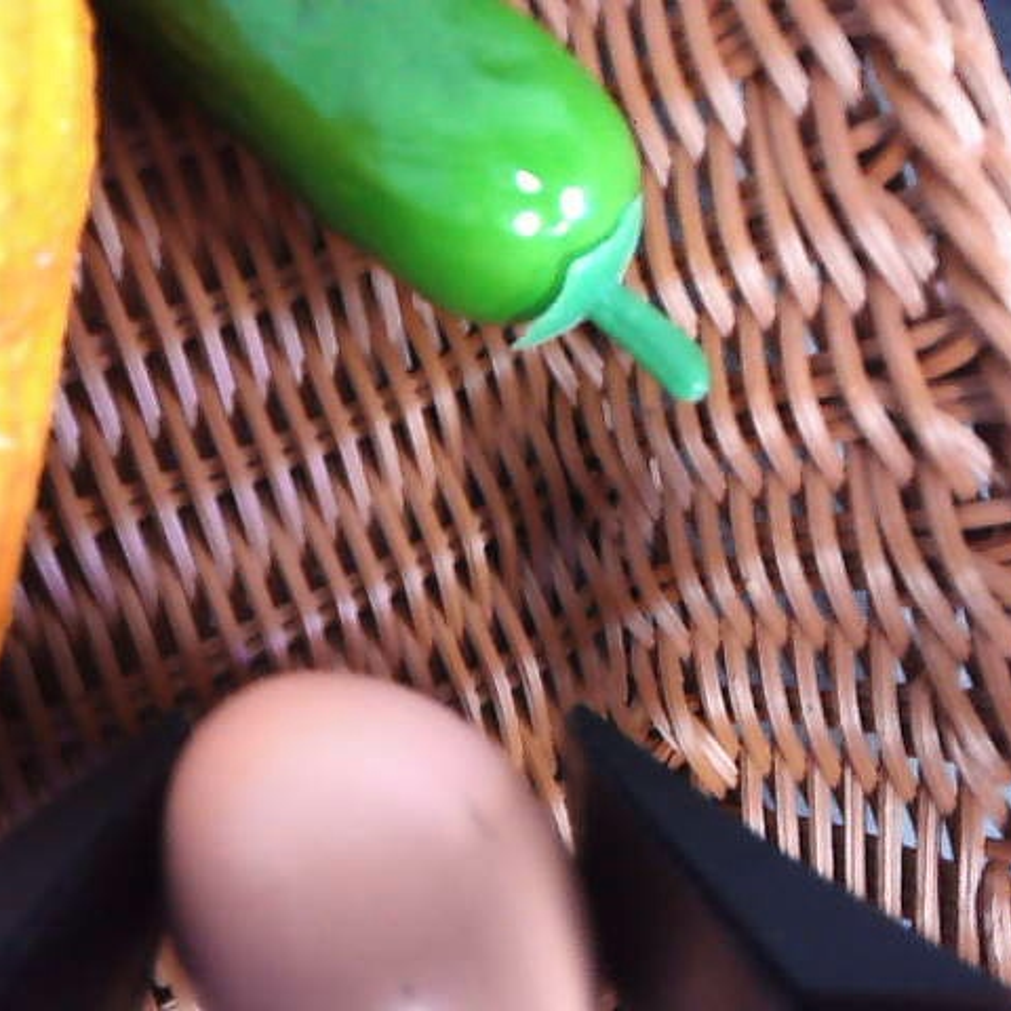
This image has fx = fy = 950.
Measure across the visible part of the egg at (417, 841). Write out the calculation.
Real size ~ 3.9 cm
Edges: (165, 841), (559, 841)
Size in the image = 559 - 165 = 394 px
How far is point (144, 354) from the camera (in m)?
0.133
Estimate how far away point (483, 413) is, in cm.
14.4
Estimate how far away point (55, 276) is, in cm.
9.6
